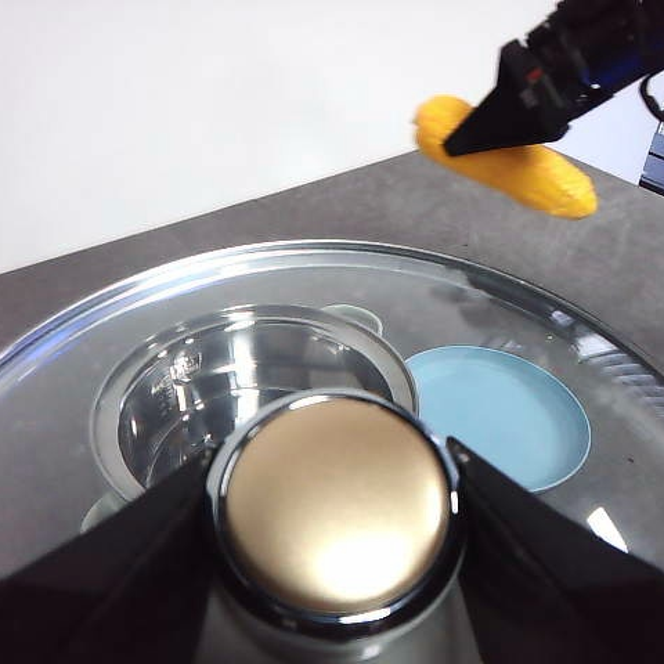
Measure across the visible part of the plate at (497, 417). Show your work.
Physical size ~ 19.5 cm
Opposite edges: (413, 356), (585, 458)
Size in pixels = sqrt((585 - 413)**2 + (458 - 356)**2) = 200 px
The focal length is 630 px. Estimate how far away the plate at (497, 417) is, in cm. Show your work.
Depth = focal length * physical size / size in pixels = 630 * 19.5 / 200 = 61.4 cm
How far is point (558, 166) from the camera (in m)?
0.424
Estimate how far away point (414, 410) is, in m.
0.454
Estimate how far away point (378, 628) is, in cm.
8.8
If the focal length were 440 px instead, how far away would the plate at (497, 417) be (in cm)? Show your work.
Depth = focal length * physical size / size in pixels = 440 * 19.5 / 200 = 42.9 cm
